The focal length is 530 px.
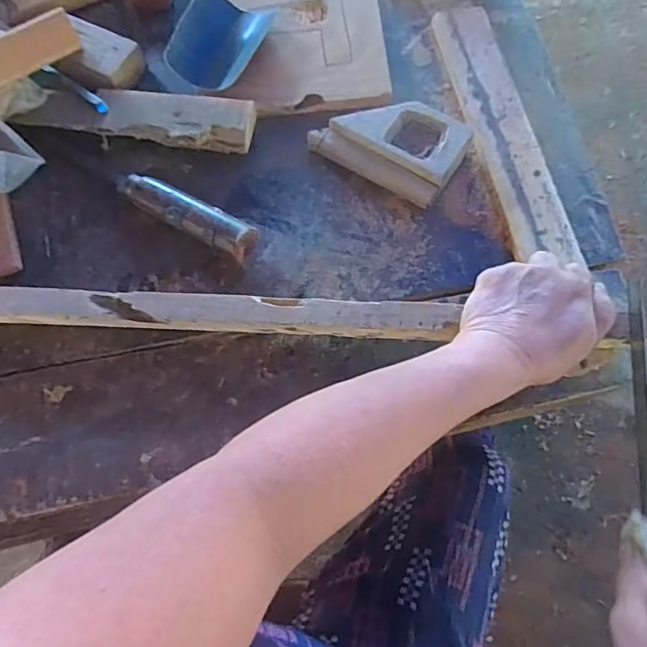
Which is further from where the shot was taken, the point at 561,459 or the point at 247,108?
the point at 561,459

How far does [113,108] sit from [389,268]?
0.963 ft

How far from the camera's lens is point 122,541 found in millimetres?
195

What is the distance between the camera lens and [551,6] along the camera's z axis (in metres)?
1.527

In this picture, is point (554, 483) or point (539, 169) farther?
point (554, 483)

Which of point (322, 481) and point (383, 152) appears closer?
point (322, 481)

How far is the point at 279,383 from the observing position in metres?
0.432

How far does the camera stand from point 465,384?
317 mm

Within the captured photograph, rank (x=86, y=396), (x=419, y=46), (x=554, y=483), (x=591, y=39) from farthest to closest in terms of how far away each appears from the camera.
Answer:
(x=591, y=39) → (x=554, y=483) → (x=419, y=46) → (x=86, y=396)

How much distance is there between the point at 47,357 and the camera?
0.439 meters

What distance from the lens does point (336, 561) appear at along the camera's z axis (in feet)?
1.673

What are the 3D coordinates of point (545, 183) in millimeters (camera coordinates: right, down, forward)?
(194, -123, 465)

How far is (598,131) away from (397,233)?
116.3 cm

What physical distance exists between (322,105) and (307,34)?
0.269 feet

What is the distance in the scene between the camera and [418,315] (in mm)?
401

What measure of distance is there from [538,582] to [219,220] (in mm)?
950

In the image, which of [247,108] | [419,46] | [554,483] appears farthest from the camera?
[554,483]

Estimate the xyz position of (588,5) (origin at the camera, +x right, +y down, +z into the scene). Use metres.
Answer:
(0.760, -0.914, 1.529)

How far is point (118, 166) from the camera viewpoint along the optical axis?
498 millimetres

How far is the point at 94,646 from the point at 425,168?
40.3 centimetres

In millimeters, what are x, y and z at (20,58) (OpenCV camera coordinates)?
(-258, -226, 454)

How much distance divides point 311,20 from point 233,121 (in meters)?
0.146

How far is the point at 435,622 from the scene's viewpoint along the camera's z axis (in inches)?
17.13
